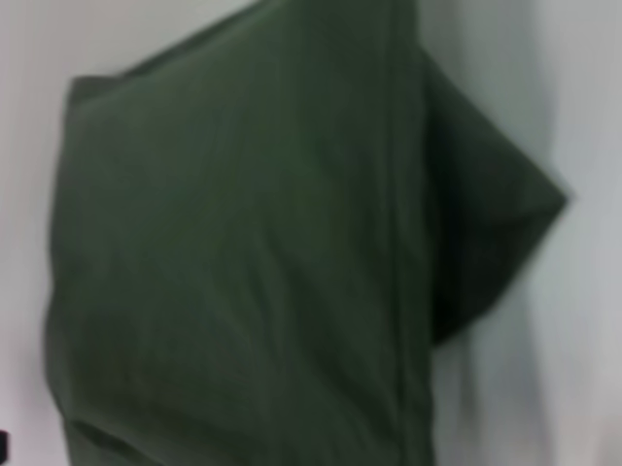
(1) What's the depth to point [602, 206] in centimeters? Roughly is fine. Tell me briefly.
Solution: Approximately 21 centimeters.
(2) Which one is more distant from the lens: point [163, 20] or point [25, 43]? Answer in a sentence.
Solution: Point [25, 43] lies farther out.
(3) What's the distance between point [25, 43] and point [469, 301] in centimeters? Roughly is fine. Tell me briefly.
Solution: Approximately 47 centimeters.
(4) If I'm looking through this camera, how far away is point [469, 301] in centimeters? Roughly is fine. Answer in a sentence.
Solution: I'd say 23 centimeters.
